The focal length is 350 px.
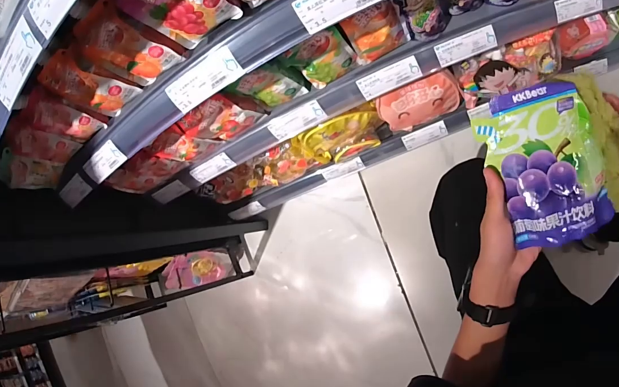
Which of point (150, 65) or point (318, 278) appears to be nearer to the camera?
point (150, 65)

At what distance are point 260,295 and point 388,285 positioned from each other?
41.9 cm

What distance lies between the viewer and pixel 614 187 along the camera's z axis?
0.25 metres

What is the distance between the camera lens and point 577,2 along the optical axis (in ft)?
1.19

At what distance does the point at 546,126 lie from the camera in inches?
11.06

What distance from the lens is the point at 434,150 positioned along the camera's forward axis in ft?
2.79

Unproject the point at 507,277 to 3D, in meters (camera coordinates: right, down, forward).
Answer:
(0.217, 0.098, 0.337)

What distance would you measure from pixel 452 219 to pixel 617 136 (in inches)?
13.91

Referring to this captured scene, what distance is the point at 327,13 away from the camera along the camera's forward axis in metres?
0.30

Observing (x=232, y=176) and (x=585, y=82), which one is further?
(x=232, y=176)

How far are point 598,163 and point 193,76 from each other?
0.45 m

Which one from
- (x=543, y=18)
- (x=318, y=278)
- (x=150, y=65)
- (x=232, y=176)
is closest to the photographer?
(x=150, y=65)

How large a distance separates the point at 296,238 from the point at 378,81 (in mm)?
607

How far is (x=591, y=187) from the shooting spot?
0.876ft

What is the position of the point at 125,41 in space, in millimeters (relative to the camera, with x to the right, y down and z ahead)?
(-202, -151, 307)

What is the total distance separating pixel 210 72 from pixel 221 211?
1.985 feet

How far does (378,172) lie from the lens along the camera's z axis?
918mm

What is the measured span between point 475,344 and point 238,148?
486 millimetres

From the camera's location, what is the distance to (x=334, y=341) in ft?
3.17

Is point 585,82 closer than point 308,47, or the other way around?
point 585,82

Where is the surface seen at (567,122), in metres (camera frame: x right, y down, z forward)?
(0.253, -0.071, 0.273)

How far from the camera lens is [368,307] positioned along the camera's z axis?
0.93m

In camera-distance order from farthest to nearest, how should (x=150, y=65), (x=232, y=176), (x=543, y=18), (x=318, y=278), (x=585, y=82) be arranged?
(x=318, y=278)
(x=232, y=176)
(x=543, y=18)
(x=150, y=65)
(x=585, y=82)
